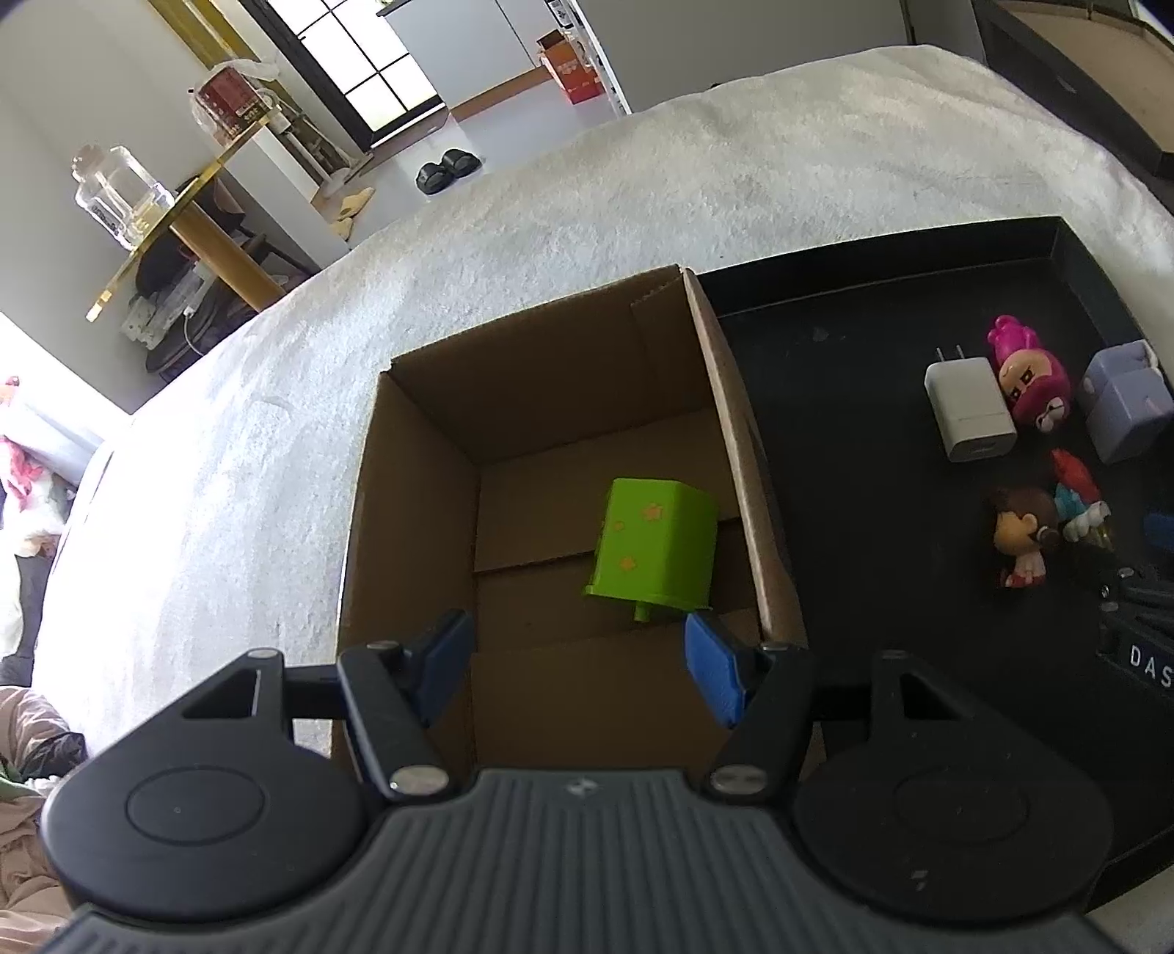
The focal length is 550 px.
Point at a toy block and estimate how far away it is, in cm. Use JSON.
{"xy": [657, 544], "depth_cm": 20.0}
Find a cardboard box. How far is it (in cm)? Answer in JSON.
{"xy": [558, 412], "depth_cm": 27.4}
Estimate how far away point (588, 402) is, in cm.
26.9
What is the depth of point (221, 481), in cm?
50.9
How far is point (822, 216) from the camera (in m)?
0.328
